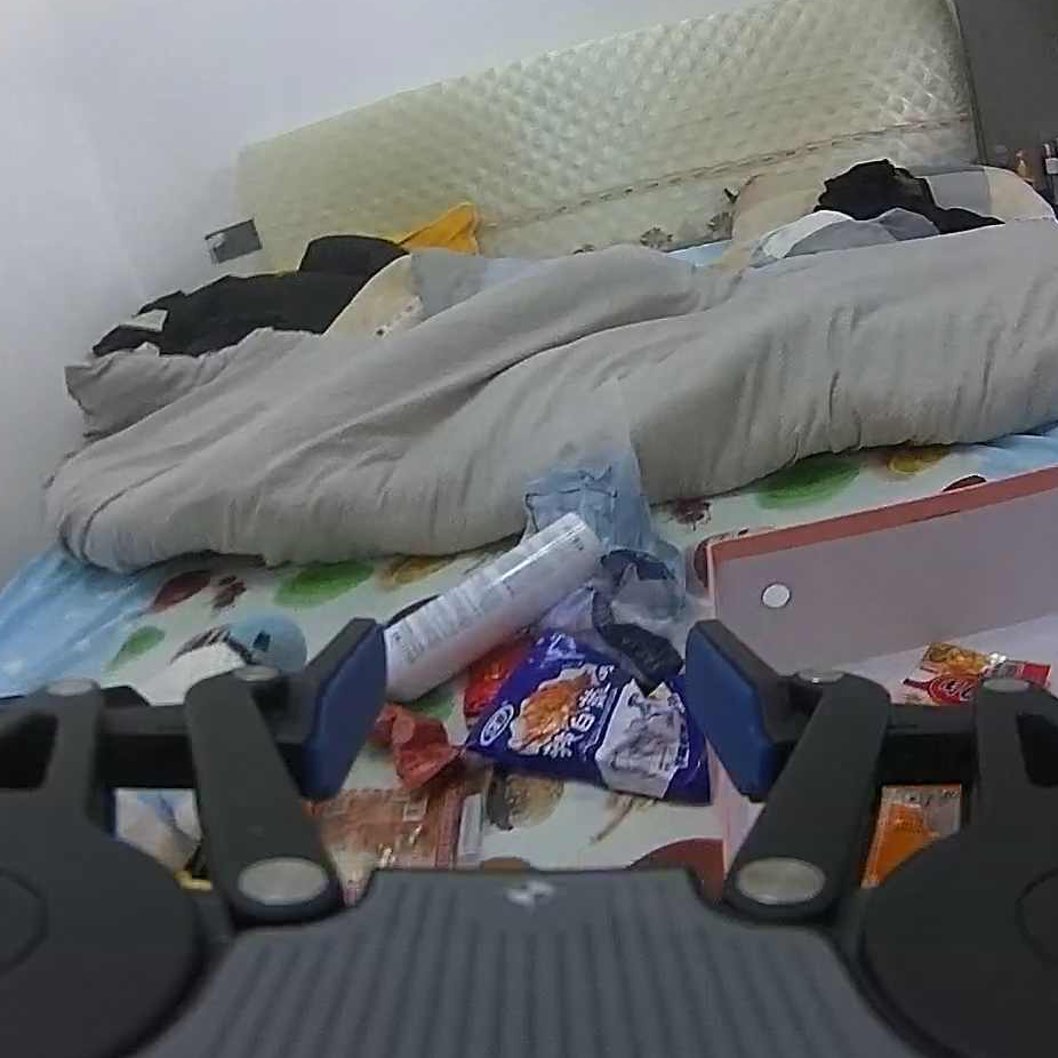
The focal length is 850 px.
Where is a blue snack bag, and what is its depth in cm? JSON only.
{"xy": [568, 715], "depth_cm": 54.7}
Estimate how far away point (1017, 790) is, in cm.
6.3
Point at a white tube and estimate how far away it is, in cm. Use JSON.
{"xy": [518, 586], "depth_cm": 64.7}
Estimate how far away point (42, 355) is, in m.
1.84
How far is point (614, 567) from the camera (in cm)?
65.3
